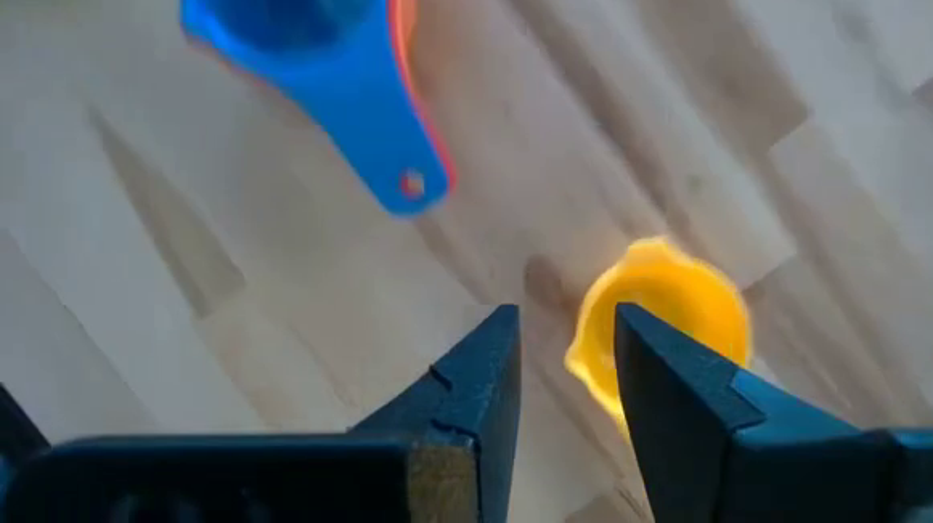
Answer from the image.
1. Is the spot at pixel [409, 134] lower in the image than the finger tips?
no
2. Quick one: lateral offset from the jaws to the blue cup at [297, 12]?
left: 10.0 centimetres
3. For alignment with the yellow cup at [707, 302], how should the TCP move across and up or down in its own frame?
right: 7.2 centimetres, down: 5.5 centimetres
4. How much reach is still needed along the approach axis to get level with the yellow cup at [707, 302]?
about 11.3 centimetres
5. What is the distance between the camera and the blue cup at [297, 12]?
about 20.5 centimetres
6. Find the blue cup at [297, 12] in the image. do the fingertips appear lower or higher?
lower
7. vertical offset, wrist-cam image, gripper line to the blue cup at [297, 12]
up: 6.7 centimetres
